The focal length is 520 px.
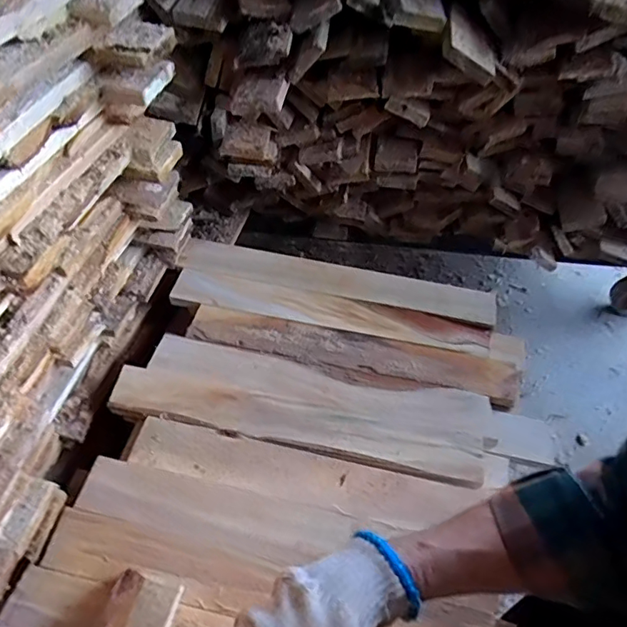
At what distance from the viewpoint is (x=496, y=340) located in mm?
778

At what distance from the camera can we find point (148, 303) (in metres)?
0.813

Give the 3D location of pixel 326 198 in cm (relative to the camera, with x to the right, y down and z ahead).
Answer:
(2.5, -21.8, 97.8)

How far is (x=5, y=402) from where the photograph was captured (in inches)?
20.49

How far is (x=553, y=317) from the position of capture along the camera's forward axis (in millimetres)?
1266

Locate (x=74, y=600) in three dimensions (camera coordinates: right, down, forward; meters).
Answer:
(-0.241, 0.290, 0.523)

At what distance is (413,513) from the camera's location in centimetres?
60.3

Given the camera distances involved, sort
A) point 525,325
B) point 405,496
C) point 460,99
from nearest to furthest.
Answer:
point 405,496
point 460,99
point 525,325

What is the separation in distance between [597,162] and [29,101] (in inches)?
36.20

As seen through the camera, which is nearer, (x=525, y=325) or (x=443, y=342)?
(x=443, y=342)

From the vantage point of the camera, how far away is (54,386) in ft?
2.217

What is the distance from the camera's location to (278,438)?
2.120 ft

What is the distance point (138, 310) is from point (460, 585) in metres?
0.622

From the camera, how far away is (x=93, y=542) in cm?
55.8

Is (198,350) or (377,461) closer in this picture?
(377,461)

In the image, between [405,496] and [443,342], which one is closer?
[405,496]

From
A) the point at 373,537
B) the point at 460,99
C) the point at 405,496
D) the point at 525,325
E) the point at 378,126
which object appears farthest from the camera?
the point at 525,325

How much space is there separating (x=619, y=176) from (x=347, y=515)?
2.612 ft

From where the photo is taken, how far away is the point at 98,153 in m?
0.596

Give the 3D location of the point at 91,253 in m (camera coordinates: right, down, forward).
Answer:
(-0.276, -0.074, 0.643)

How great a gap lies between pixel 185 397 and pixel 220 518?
0.163 meters

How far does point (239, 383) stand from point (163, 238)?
25.9 centimetres

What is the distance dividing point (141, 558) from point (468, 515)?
371mm
